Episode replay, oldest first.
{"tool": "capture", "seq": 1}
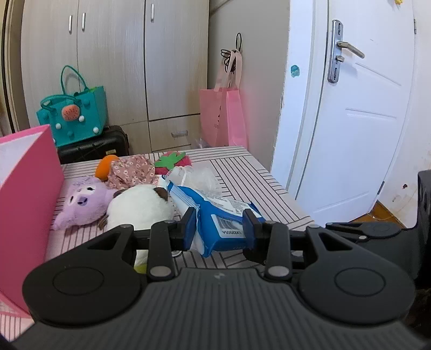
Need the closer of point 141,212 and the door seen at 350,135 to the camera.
That would be point 141,212.
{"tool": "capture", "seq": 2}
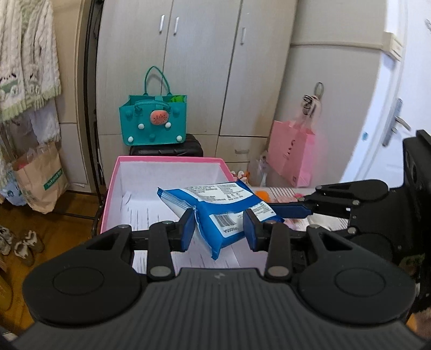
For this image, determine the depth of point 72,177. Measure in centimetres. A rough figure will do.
Close to 113 centimetres.
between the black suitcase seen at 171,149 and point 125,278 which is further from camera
The black suitcase seen at 171,149.
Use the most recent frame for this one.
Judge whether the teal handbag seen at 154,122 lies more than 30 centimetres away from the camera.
yes
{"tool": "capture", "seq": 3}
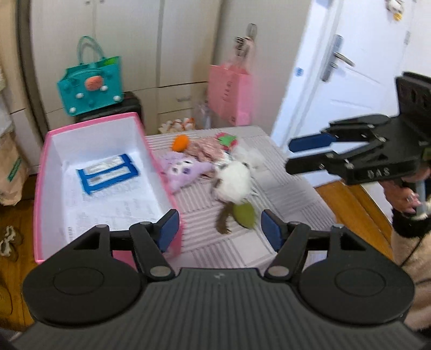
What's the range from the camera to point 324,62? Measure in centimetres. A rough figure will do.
I'd say 65 centimetres.
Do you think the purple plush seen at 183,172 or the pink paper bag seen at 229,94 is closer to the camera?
The nearer one is the purple plush.
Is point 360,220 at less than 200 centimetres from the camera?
yes
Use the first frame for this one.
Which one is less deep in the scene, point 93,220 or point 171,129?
Point 93,220 is nearer.
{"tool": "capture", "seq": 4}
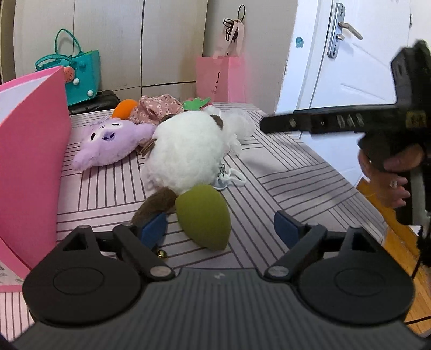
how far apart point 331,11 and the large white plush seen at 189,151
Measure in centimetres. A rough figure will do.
Best guess: 70 centimetres.
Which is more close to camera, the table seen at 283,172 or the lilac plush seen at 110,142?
That's the lilac plush.
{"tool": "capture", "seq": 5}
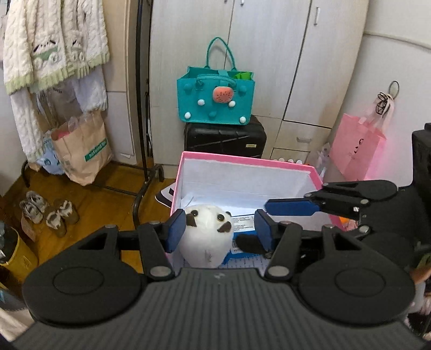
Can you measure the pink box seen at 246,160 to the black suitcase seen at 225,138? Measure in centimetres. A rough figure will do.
I get 56 centimetres.
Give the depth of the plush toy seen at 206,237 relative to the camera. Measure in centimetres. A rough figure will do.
21 centimetres, roughly.
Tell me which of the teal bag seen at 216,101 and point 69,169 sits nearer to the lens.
The teal bag seen at 216,101.
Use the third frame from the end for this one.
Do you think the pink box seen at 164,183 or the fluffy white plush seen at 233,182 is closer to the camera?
the pink box
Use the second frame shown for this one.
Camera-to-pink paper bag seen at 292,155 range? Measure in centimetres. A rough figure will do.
Approximately 93 centimetres.
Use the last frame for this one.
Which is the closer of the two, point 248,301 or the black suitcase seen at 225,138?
That would be point 248,301.
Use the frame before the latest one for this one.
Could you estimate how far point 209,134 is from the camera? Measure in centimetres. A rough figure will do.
Estimated at 18 centimetres.
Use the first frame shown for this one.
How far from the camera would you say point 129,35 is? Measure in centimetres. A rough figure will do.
Maybe 76 centimetres.
